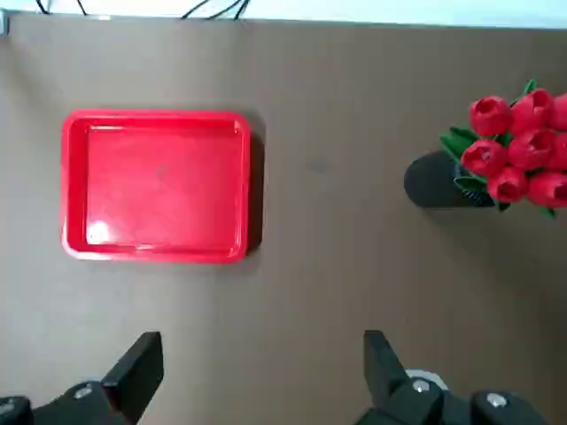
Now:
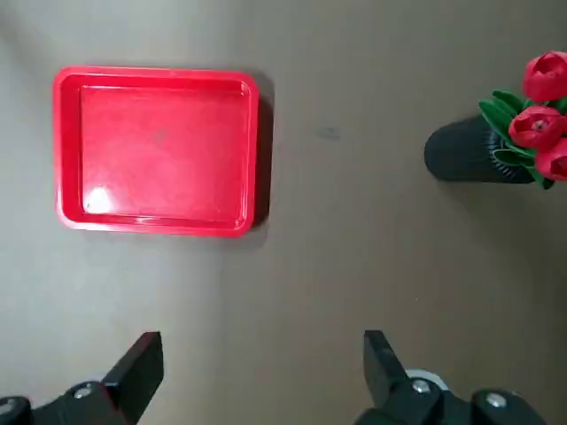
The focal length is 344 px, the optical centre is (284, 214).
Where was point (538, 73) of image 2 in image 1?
[479, 113]
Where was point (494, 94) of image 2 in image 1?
[452, 130]
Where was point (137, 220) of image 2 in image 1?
[138, 249]
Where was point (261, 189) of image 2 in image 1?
[255, 219]
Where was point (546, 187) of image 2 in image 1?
[501, 210]
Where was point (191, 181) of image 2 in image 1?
[189, 212]
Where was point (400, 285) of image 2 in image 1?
[388, 307]
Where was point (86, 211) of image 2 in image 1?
[89, 241]
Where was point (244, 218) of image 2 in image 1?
[238, 245]
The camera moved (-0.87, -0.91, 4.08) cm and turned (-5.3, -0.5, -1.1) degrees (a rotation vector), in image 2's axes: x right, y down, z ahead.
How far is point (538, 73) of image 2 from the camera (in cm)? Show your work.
In image 1: (479, 113)
Lens distortion: small
Without the rotation = (479, 113) rotated by (5.3, 0.5, 1.1) degrees = (492, 81)
Disparity in x = 492 - 538 = -46 px
Pixels from centre = 492 - 284 = 208 px
Depth = (focal length * move right - pixels from centre * move ahead) / disparity = (344 * (-0.87) - 208 * 4.08) / (-46) = (-299.28 - 848.64) / (-46) = -1147.92 / (-46) = 25.0 cm
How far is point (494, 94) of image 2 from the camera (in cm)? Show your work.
In image 1: (452, 130)
Lens distortion: small
Without the rotation = (452, 130) rotated by (5.3, 0.5, 1.1) degrees = (462, 98)
Disparity in x = 462 - 494 = -32 px
Pixels from centre = 462 - 284 = 178 px
Depth = (focal length * move right - pixels from centre * move ahead) / disparity = (344 * (-0.87) - 178 * 4.08) / (-32) = (-299.28 - 726.24) / (-32) = -1025.52 / (-32) = 32.0 cm
